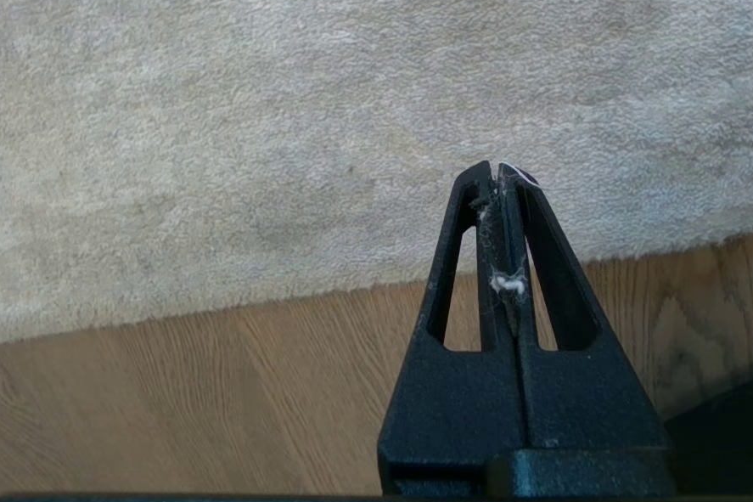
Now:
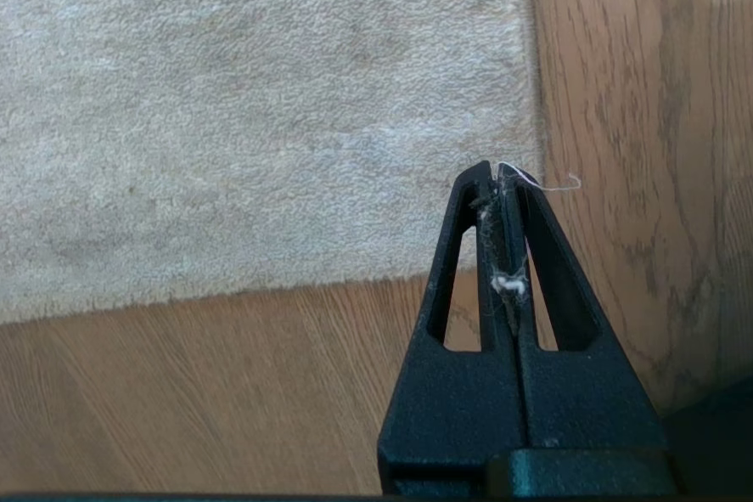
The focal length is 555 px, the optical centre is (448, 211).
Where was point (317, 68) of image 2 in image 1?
[568, 38]
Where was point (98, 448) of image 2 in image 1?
[271, 443]
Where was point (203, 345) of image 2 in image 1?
[398, 332]
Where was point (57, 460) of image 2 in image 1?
[226, 455]
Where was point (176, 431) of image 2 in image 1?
[356, 423]
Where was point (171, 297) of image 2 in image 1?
[376, 283]
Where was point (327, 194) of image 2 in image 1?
[560, 171]
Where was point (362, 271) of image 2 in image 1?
[591, 250]
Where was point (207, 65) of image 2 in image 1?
[452, 36]
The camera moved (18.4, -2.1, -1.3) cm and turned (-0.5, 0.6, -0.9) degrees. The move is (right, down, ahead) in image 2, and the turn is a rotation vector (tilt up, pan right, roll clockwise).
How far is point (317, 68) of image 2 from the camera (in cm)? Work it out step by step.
In image 1: (568, 38)
Lens distortion: small
Without the rotation = (568, 38) rotated by (0.5, -0.6, 0.9) degrees = (565, 35)
Disparity in x = 565 − 317 = 248 px
Pixels from centre = 565 − 448 = 117 px
Depth = (focal length × move right − pixels from centre × move ahead) ÷ disparity = (555 × 18.4 − 117 × (-1.3)) ÷ 248 = (10212 − (-152.1)) ÷ 248 = 10364.1 ÷ 248 = 41.8 cm
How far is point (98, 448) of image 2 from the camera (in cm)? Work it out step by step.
In image 1: (271, 443)
Lens distortion: small
Without the rotation = (271, 443) rotated by (0.5, -0.6, 0.9) degrees = (262, 435)
Disparity in x = 262 − 98 = 164 px
Pixels from centre = 262 − 448 = -186 px
Depth = (focal length × move right − pixels from centre × move ahead) ÷ disparity = (555 × 18.4 − (-186) × (-1.3)) ÷ 164 = (10212 − 241.8) ÷ 164 = 9970.2 ÷ 164 = 60.8 cm
